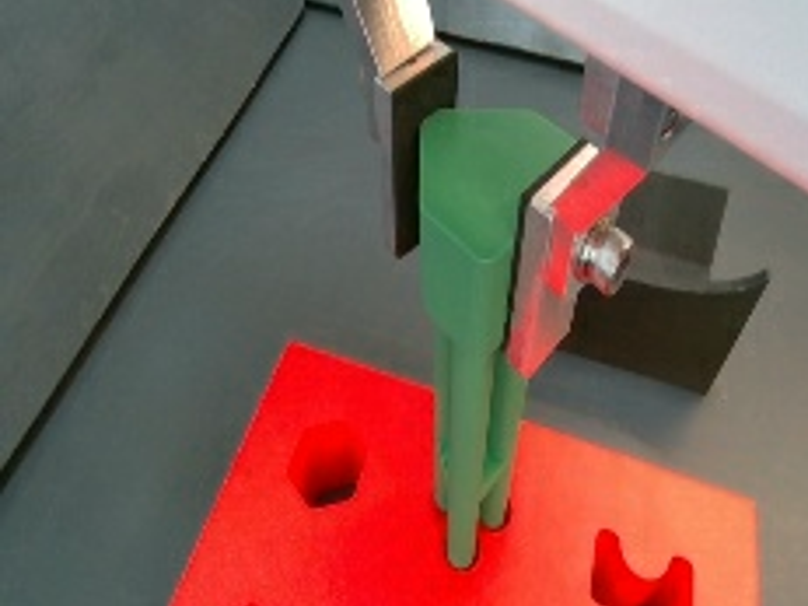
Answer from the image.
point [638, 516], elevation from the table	48 mm
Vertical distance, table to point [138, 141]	36 mm
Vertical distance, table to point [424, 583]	49 mm
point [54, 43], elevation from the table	86 mm
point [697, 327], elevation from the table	41 mm
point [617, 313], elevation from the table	34 mm
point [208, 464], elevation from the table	0 mm
